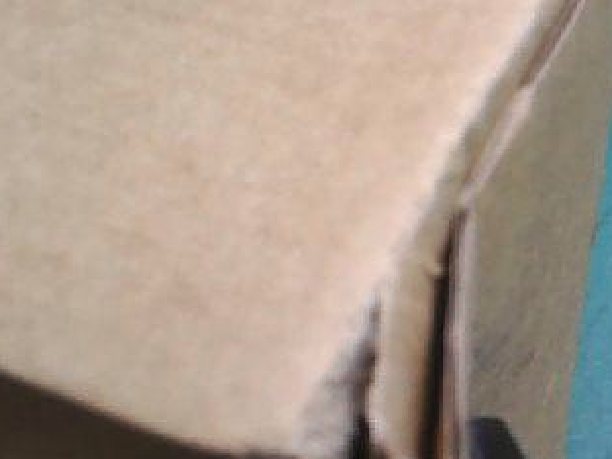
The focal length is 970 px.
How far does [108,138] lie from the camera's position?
0.338 ft

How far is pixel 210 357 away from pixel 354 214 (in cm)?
2.0

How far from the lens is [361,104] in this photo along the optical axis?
10.4cm

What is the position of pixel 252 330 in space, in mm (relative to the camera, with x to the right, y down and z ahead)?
(-5, 9, 86)

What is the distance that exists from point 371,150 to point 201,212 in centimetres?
1.8

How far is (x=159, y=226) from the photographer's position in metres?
0.094

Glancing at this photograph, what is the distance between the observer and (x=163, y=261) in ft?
0.301

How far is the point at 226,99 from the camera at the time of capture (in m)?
0.106

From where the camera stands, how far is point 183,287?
8.9 cm

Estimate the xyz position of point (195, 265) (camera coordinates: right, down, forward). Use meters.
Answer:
(-0.010, 0.003, 0.091)

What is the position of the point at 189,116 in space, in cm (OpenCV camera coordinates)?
(-1.2, -1.2, 10.5)

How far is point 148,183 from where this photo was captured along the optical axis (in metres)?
0.098

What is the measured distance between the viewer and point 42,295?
0.090 meters

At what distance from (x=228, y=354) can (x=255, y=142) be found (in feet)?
0.085

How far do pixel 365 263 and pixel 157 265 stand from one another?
0.019m

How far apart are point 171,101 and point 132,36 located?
0.012 m

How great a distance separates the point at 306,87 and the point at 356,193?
1.7cm

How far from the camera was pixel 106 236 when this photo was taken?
9.4cm

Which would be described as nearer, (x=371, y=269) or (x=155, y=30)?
(x=371, y=269)
